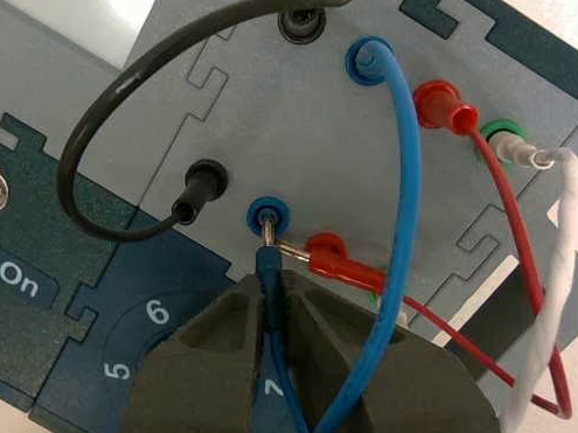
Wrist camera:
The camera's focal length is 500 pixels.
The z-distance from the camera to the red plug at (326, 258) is 15.8cm.
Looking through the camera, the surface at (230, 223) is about 16.4cm away.
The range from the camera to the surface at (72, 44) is 14.5cm.
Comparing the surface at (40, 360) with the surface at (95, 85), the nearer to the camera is the surface at (95, 85).
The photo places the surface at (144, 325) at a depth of 17.9cm.
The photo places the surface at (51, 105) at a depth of 15.2cm.
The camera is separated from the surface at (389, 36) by 14.2cm.
